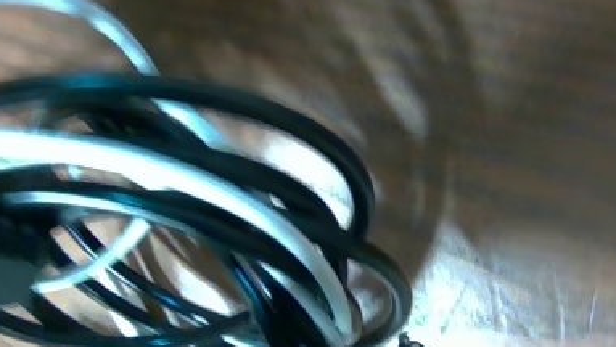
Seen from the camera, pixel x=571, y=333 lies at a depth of 11.6 centimeters.
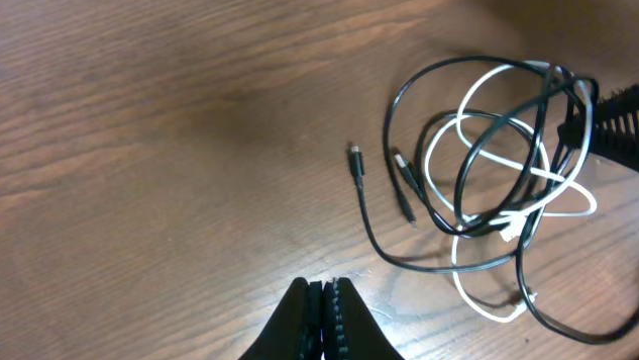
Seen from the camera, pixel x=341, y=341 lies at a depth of 6.4 centimeters.
